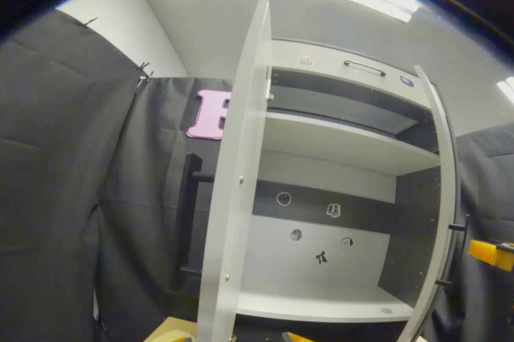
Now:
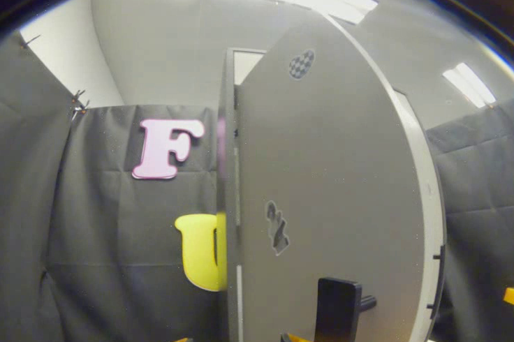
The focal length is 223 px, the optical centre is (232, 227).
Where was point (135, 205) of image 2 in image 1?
[185, 158]
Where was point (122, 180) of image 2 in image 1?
[177, 137]
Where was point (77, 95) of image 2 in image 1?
[142, 67]
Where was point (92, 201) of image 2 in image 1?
[149, 152]
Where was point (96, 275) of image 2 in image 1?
[140, 212]
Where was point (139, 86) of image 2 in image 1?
[201, 62]
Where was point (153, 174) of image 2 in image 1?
[205, 135]
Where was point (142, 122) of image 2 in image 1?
[199, 92]
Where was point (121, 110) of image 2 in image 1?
[181, 81]
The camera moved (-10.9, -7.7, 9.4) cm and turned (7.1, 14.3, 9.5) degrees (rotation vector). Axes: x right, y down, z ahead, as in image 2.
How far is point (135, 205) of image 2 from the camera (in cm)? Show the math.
In image 1: (185, 158)
Lens distortion: too large to triangulate
Depth ≈ 74.9 cm
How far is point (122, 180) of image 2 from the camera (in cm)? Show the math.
In image 1: (177, 137)
Lens distortion: too large to triangulate
Depth ≈ 75.3 cm
